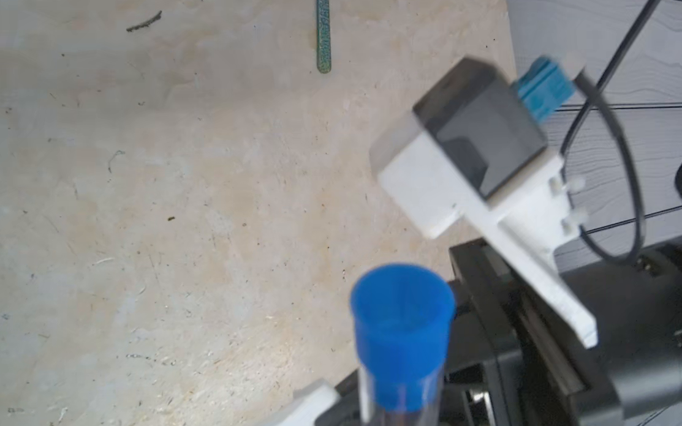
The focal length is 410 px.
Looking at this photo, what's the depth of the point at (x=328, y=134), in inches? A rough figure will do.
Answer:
16 in.
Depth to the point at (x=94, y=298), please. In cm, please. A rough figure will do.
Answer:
Somewhere near 31 cm.
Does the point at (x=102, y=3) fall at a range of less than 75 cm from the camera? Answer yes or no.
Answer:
Yes.
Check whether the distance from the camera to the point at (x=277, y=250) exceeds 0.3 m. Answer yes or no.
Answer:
Yes.
